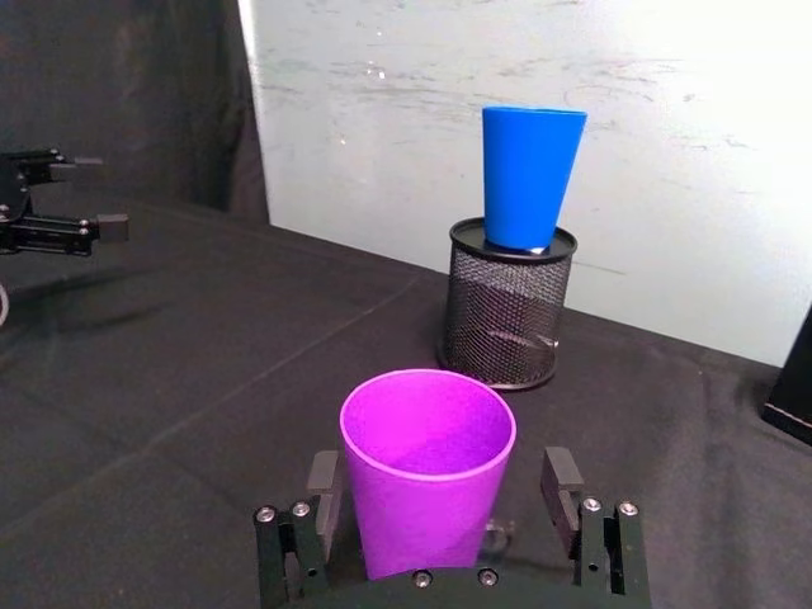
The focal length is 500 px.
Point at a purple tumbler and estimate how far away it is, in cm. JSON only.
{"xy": [426, 477], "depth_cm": 15.3}
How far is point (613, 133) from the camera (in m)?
0.639
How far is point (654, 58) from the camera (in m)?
0.585
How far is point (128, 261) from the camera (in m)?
0.526
